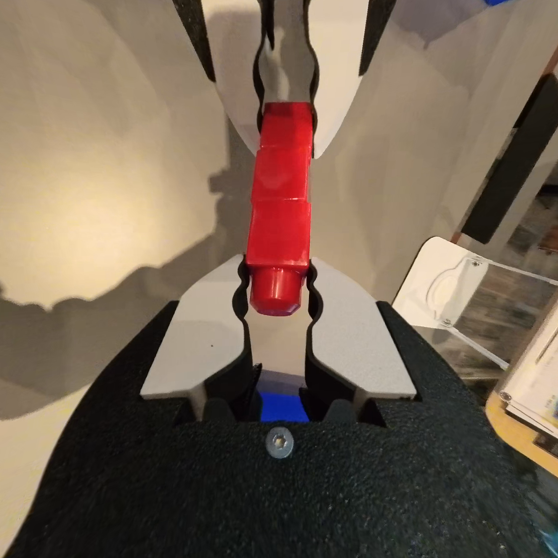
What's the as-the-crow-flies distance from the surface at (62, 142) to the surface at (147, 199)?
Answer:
70mm
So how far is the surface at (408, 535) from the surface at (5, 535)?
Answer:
545mm
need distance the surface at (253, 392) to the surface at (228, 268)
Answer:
308mm
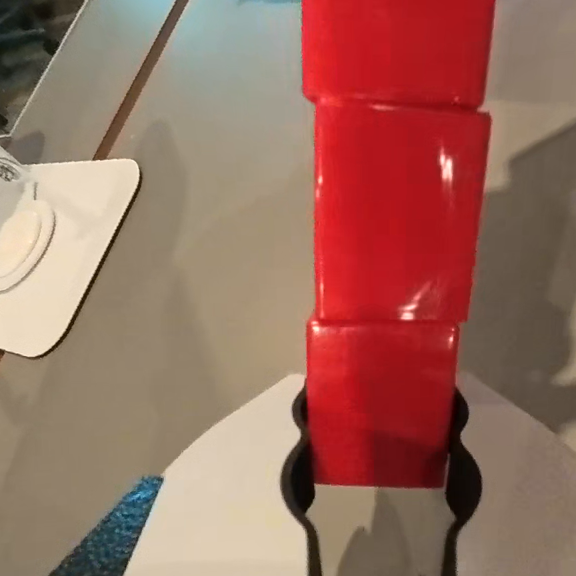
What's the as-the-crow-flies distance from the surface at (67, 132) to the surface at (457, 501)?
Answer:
552mm
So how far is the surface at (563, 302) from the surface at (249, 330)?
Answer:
168mm
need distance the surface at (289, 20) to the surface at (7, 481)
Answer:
375mm
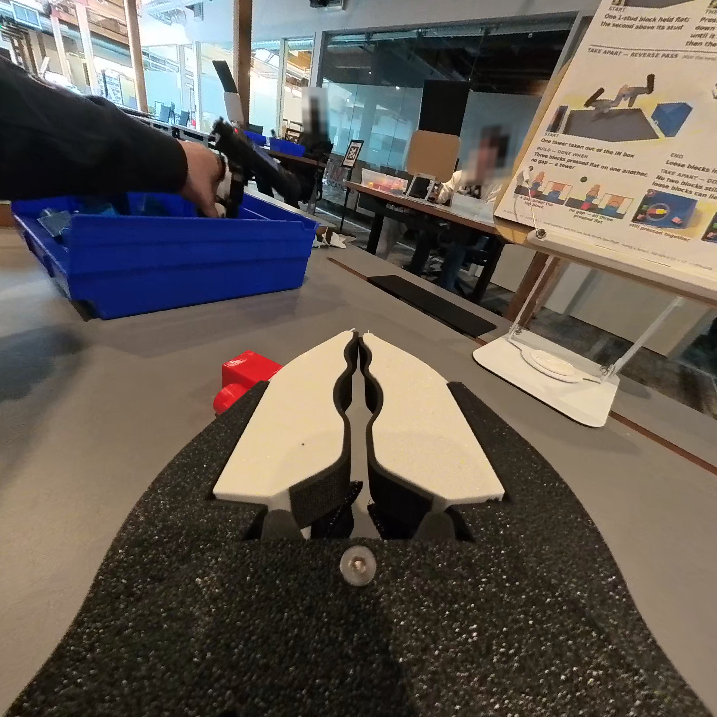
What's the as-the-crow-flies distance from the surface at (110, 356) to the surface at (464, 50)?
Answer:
4974mm
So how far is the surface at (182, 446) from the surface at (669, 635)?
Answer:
321mm
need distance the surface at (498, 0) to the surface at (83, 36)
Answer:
6180mm
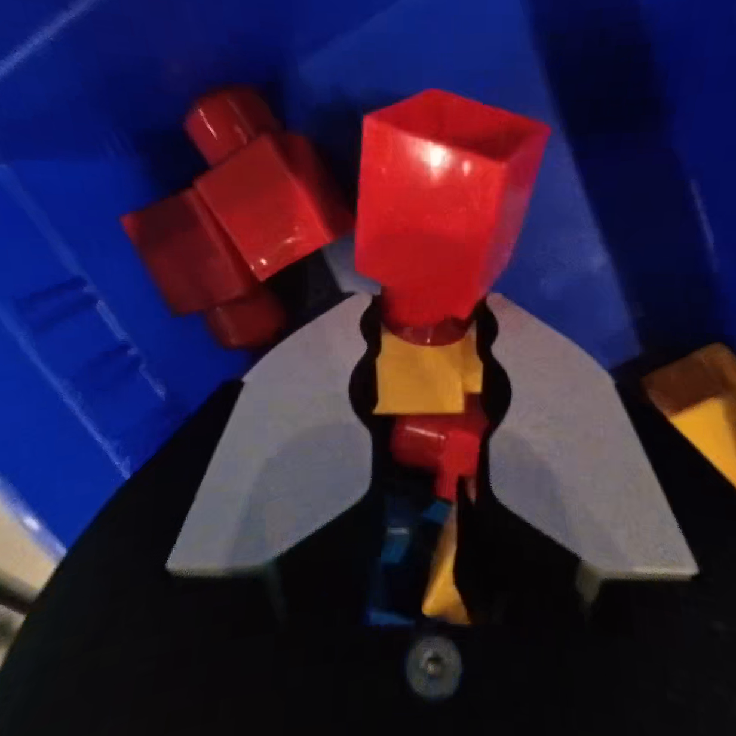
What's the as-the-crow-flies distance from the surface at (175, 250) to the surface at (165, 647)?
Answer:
137mm
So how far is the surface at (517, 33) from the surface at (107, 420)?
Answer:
174mm
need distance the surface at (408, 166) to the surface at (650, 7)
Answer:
104mm
